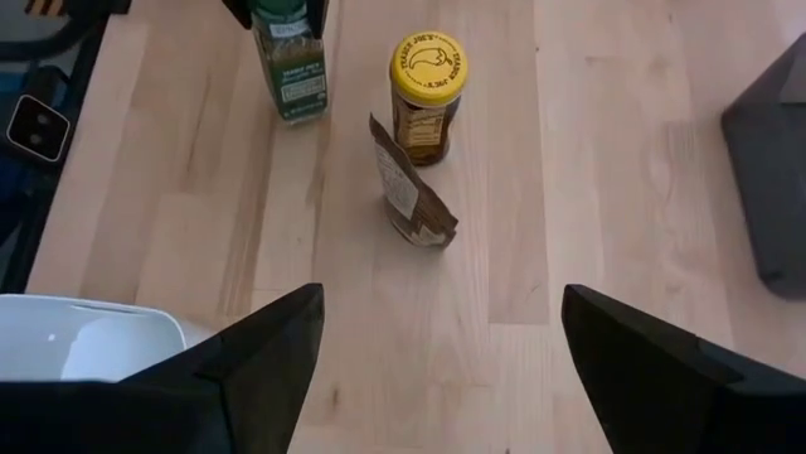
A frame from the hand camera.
Left/right direction to push the green-lidded jar located at (290,46) to the yellow-lidded jar located at (430,61): right.
Horizontal move in the image needed to bring the brown packet located at (423,221) to the green-lidded jar located at (290,46): left.
Sliding the brown packet located at (423,221) over to the green-lidded jar located at (290,46) would move it in the image in this vertical direction: up.
